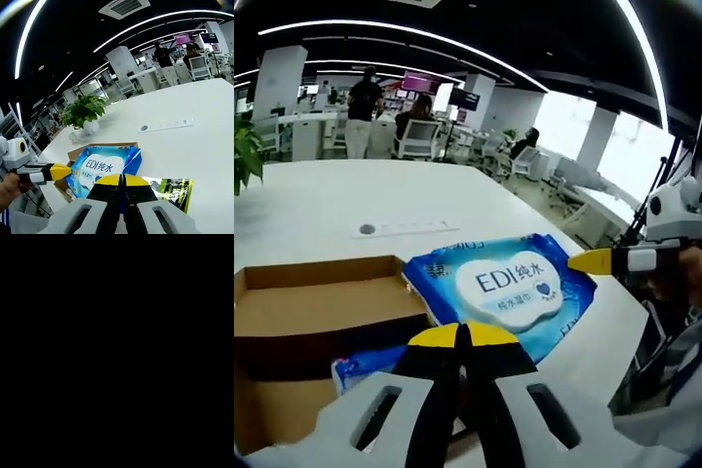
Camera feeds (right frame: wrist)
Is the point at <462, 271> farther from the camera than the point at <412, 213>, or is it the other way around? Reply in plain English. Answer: The point at <412, 213>.
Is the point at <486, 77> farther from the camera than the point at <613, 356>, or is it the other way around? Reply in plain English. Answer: The point at <486, 77>.
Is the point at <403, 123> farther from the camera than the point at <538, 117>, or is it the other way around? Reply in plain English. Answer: The point at <538, 117>.
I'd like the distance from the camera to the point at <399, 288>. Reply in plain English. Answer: It's about 293 millimetres away.
